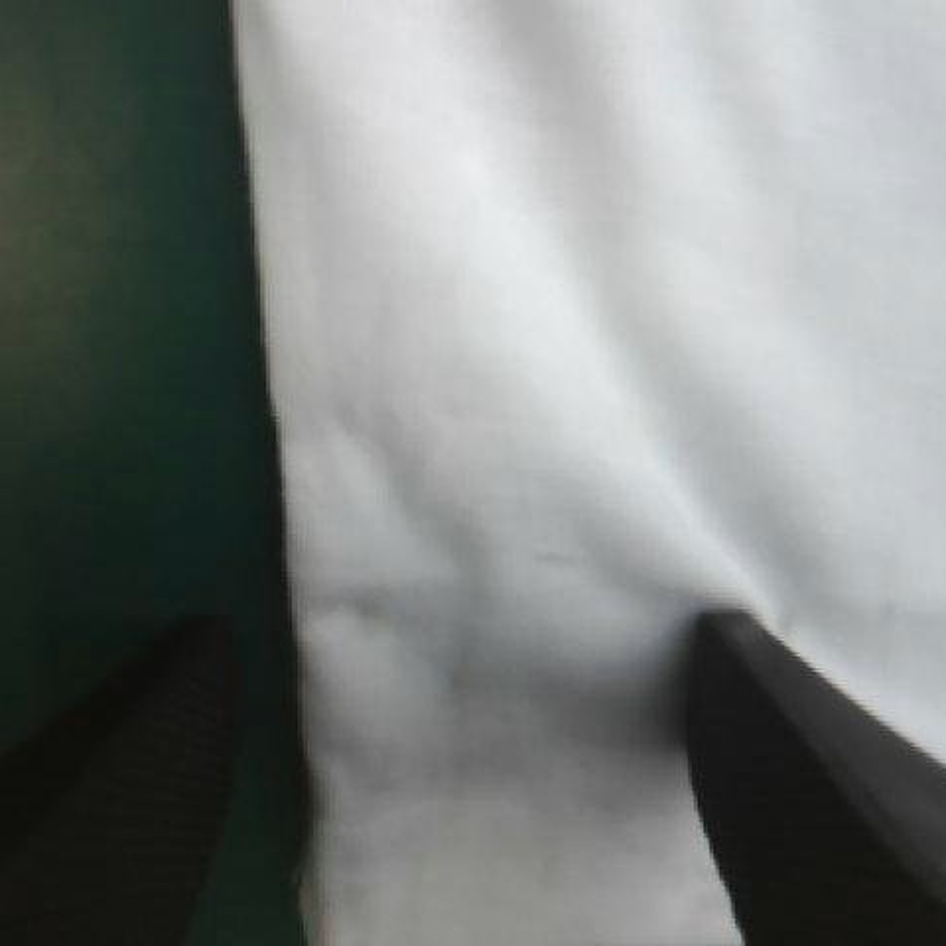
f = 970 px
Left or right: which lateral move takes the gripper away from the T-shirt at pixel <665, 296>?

Left.

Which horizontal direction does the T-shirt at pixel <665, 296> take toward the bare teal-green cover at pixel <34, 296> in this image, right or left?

Left.

